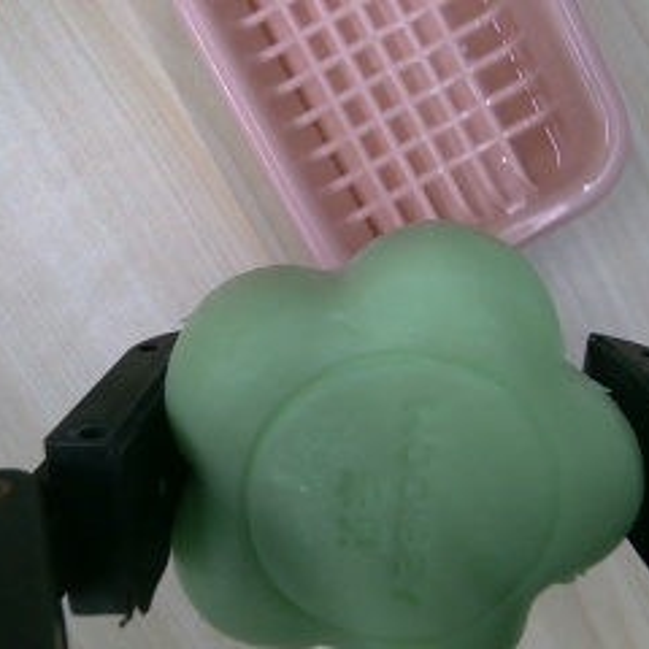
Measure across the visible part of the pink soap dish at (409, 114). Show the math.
Actual size ≈ 9.0 cm
Edge pixels: (247, 132), (626, 132)
Apparent size = 626 - 247 = 379 px
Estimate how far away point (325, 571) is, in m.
0.07
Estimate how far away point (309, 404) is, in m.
0.07
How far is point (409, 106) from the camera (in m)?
0.16
